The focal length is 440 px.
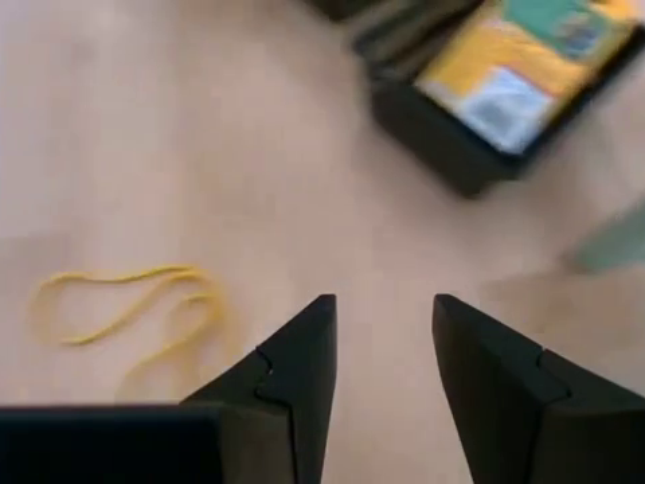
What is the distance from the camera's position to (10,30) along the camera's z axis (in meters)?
0.29

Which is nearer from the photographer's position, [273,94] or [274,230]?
[274,230]

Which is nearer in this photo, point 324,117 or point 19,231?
point 19,231

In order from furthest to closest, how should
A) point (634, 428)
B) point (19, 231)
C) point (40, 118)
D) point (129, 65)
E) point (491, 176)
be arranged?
point (129, 65) > point (40, 118) > point (19, 231) > point (491, 176) > point (634, 428)

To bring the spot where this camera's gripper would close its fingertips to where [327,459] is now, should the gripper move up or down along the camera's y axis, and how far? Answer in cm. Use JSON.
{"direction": "down", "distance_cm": 7.4}

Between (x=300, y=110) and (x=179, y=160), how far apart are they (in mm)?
77

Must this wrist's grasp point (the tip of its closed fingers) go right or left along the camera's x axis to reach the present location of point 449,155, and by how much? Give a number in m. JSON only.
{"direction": "right", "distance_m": 0.048}

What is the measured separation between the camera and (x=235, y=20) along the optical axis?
300 millimetres

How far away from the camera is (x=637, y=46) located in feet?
0.78

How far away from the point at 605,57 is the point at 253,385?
0.912ft

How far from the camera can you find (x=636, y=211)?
0.599ft

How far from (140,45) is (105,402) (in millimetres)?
218

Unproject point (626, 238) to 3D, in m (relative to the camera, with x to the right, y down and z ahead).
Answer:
(0.140, -0.002, 0.192)

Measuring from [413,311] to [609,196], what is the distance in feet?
0.48

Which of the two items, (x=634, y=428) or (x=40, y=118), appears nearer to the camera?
(x=634, y=428)

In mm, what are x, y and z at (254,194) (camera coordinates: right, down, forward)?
(-37, -26, 242)

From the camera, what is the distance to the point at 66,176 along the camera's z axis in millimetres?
241

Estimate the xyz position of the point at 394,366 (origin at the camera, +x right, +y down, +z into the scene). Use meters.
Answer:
(0.034, 0.059, 0.204)

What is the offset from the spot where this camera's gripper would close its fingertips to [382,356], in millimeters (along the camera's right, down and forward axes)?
(11, 36, 98)

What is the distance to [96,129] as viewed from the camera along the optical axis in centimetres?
25.6

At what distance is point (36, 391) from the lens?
0.638ft

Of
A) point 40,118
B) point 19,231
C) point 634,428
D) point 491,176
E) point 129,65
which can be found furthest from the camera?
point 129,65

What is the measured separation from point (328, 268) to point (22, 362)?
0.14 m

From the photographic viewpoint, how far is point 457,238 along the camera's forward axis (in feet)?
0.77

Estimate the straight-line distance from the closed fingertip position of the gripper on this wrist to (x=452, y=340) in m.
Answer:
0.02

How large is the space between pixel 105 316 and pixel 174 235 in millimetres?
50

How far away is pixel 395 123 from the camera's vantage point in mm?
241
